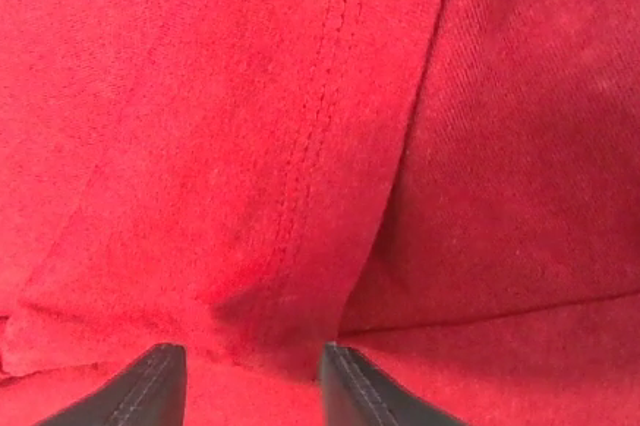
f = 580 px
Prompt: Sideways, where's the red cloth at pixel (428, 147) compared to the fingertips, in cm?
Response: 4.0 cm right

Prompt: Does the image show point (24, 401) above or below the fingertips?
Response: below

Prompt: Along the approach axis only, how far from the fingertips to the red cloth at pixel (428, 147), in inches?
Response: about 0.7 in

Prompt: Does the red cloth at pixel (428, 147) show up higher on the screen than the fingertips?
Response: yes

